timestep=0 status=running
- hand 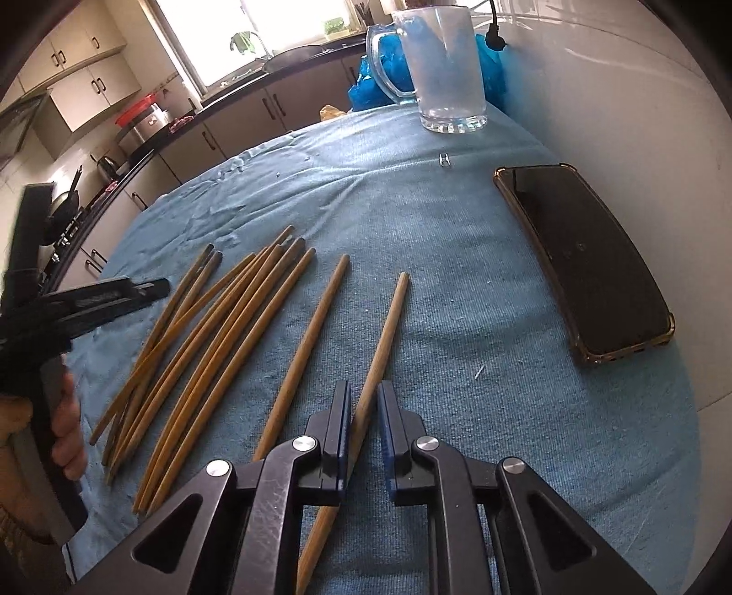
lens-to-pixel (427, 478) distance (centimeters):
6.8
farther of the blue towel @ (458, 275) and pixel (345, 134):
pixel (345, 134)
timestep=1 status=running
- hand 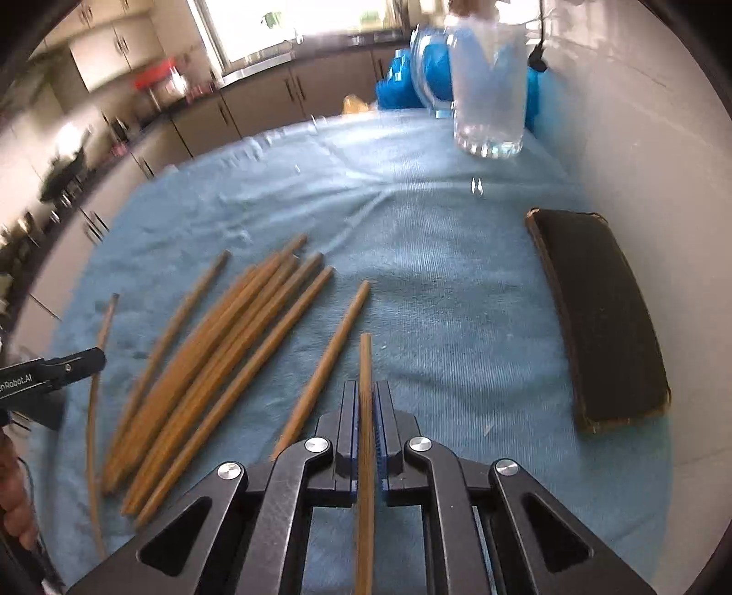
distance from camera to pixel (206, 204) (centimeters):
27.7
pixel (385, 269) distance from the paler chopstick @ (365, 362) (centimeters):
6.6
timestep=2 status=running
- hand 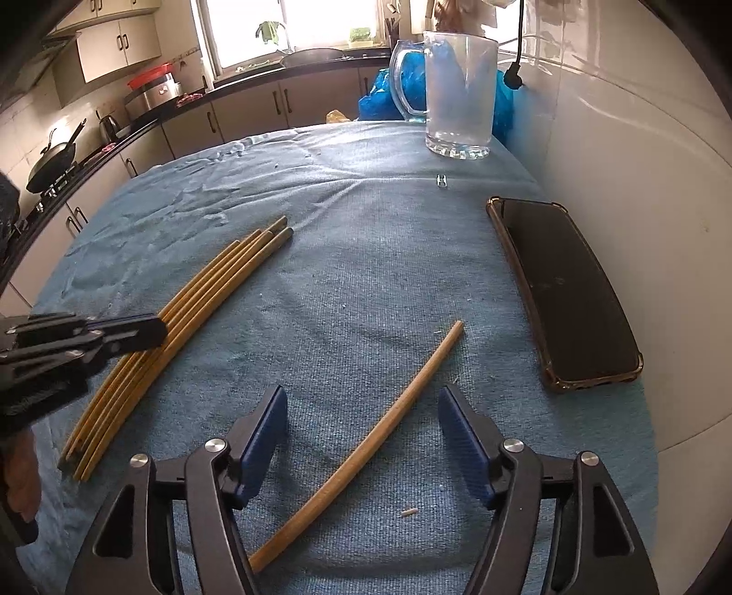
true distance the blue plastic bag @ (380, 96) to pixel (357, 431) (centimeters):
64.1
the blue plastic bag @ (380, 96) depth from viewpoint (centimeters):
47.5
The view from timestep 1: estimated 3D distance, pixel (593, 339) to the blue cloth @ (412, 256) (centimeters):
12.6
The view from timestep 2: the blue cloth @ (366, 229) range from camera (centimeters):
19.4
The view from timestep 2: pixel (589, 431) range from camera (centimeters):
9.9
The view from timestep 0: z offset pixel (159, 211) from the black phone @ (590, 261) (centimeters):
26.6
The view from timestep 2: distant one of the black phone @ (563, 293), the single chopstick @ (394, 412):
black phone
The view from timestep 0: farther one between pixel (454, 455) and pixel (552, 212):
pixel (552, 212)
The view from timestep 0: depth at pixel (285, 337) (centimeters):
16.2
